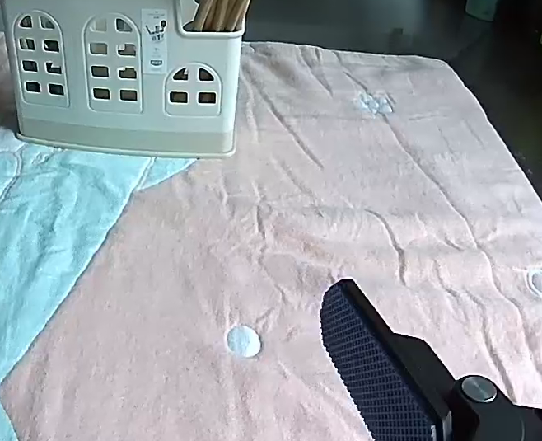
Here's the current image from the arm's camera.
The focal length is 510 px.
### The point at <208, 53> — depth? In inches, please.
14.2 in.

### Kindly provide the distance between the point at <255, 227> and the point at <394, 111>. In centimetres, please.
24.9 cm.

